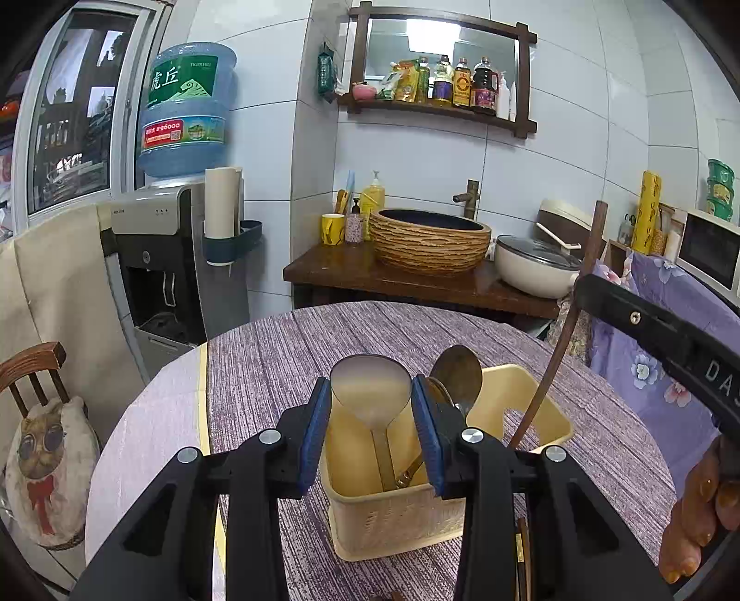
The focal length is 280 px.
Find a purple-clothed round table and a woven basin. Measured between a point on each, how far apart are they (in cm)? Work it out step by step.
Purple-clothed round table: at (286, 351), depth: about 41.9 cm
Woven basin: at (430, 244), depth: about 70.0 cm
Offset across the image: about 36.4 cm
Depth offset = 70.0 - 41.9 = 28.1 cm
Straight-line distance = sqrt(offset across the image^2 + depth offset^2) = sqrt(36.4^2 + 28.1^2) = 46.0 cm
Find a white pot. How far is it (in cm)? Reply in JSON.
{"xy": [536, 267], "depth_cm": 64.8}
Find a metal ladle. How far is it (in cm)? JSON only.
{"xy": [370, 383], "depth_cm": 12.0}
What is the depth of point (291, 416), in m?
0.093
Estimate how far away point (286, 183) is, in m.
0.710
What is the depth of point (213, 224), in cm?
56.1
